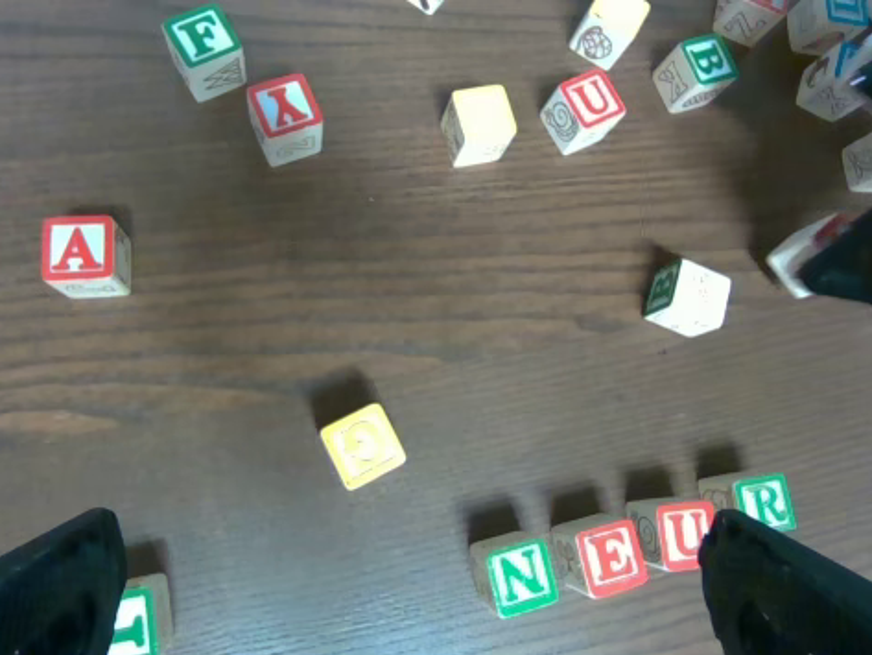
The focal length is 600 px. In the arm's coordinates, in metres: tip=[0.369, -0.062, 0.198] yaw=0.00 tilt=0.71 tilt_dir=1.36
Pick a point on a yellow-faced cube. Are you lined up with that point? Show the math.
Yellow-faced cube: at (364, 449)
Going straight down, the gripper lands at: (329, 499)
Error right in the image ≈ 0.013 m
Error up in the image ≈ 0.023 m
Image right, in the arm's axes = (cos(yaw), sin(yaw)) = (cos(0.00), sin(0.00)) = (1.000, 0.000)
Image up, in the arm's axes = (-sin(yaw), cos(yaw)) = (0.000, 1.000)
Move = error right × image right + error up × image up = 0.013 × (1.000, 0.000) + 0.023 × (0.000, 1.000) = (0.013, 0.023) m
Goal = tip + move = (0.369, -0.062) + (0.013, 0.023) = (0.382, -0.039) m
Length of the move = √(0.013² + 0.023²) = 0.026 m
Lined up (within 0.02 m)? 0.026 ≥ 0.02, so no
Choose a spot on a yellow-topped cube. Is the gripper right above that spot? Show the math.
Yellow-topped cube: at (480, 126)
Going straight down, the gripper lands at: (329, 499)
Error right in the image ≈ 0.068 m
Error up in the image ≈ 0.187 m
Image right, in the arm's axes = (cos(yaw), sin(yaw)) = (cos(0.00), sin(0.00)) = (1.000, 0.000)
Image up, in the arm's axes = (-sin(yaw), cos(yaw)) = (0.000, 1.000)
Move = error right × image right + error up × image up = 0.068 × (1.000, 0.000) + 0.187 × (0.000, 1.000) = (0.068, 0.187) m
Goal = tip + move = (0.369, -0.062) + (0.068, 0.187) = (0.437, 0.125) m
Length of the move = √(0.068² + 0.187²) = 0.199 m
Lined up (within 0.02 m)? 0.199 ≥ 0.02, so no
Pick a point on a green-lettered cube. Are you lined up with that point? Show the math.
Green-lettered cube: at (205, 47)
Going straight down, the gripper lands at: (329, 499)
Error right in the image ≈ -0.072 m
Error up in the image ≈ 0.216 m
Image right, in the arm's axes = (cos(yaw), sin(yaw)) = (cos(0.00), sin(0.00)) = (1.000, 0.000)
Image up, in the arm's axes = (-sin(yaw), cos(yaw)) = (0.000, 1.000)
Move = error right × image right + error up × image up = -0.072 × (1.000, 0.000) + 0.216 × (0.000, 1.000) = (-0.072, 0.216) m
Goal = tip + move = (0.369, -0.062) + (-0.072, 0.216) = (0.297, 0.154) m
Length of the move = √((-0.072)² + 0.216²) = 0.228 m
Lined up (within 0.02 m)? 0.228 ≥ 0.02, so no
